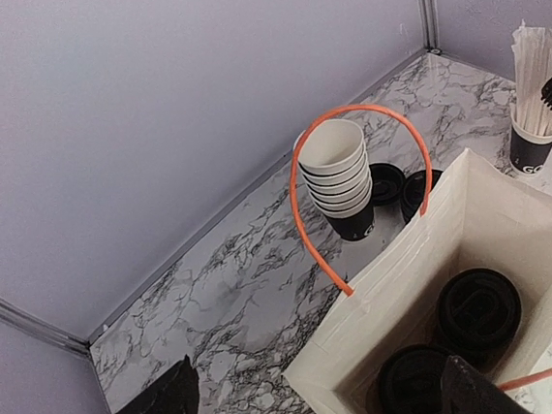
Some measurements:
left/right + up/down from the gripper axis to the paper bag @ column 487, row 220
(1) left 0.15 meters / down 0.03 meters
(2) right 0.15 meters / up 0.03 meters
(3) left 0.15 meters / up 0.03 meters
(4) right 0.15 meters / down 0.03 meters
(4) right 0.15 meters / down 0.03 meters
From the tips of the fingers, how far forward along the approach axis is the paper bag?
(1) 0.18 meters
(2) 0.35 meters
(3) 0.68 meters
(1) 0.18 meters
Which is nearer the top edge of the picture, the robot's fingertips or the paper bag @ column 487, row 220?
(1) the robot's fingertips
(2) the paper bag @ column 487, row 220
(2) the paper bag @ column 487, row 220
